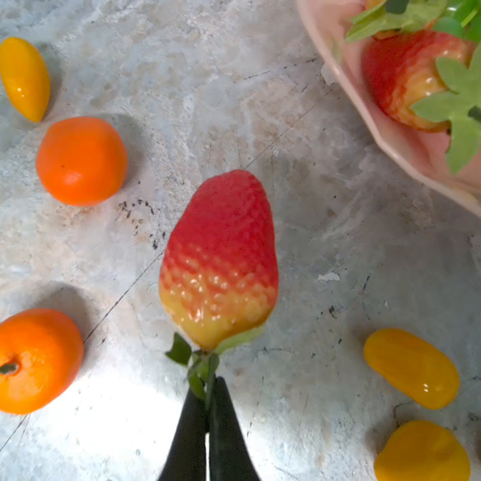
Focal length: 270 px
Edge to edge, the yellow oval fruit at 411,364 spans 1.0 inches.
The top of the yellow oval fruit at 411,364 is 0.8 inches above the table.
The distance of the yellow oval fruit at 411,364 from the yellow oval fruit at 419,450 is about 1.3 inches.
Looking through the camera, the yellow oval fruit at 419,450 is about 4.6 inches away.
